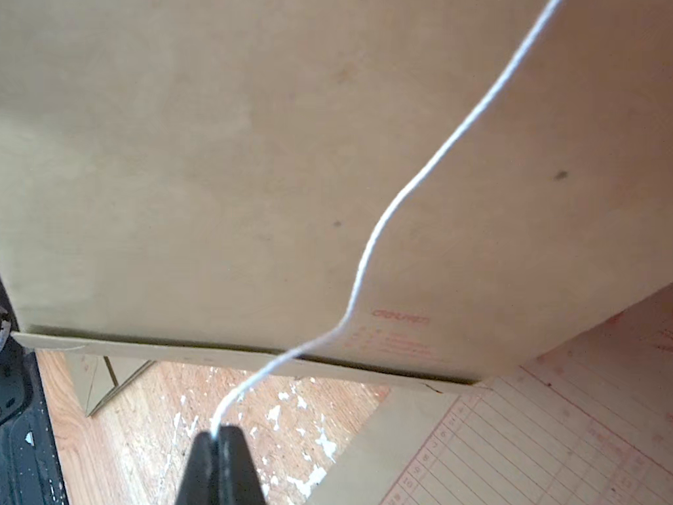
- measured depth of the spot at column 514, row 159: 5.2 in.
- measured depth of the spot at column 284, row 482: 13.8 in.
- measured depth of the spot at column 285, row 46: 3.7 in.
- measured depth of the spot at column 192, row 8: 3.2 in.
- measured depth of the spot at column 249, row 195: 4.9 in.
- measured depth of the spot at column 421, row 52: 4.0 in.
